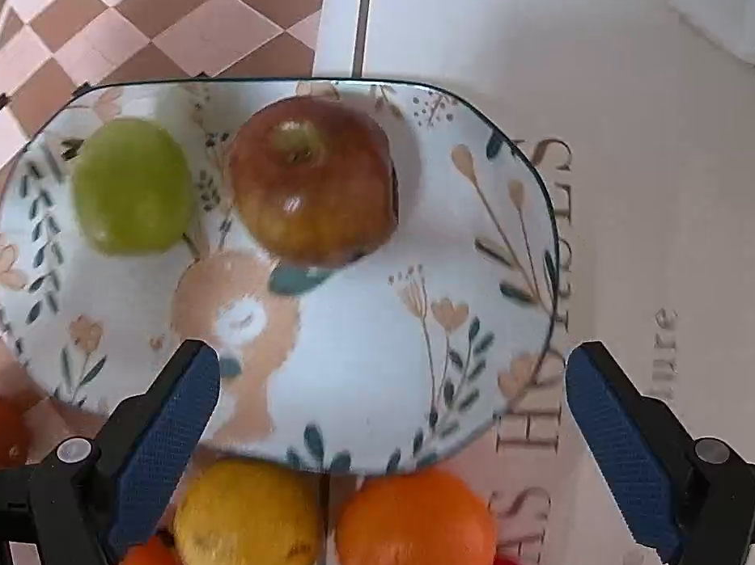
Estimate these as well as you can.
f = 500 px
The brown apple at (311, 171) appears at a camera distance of 0.161 m.
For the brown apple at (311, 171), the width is 0.056 m.
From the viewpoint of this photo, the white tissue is 0.215 m away.
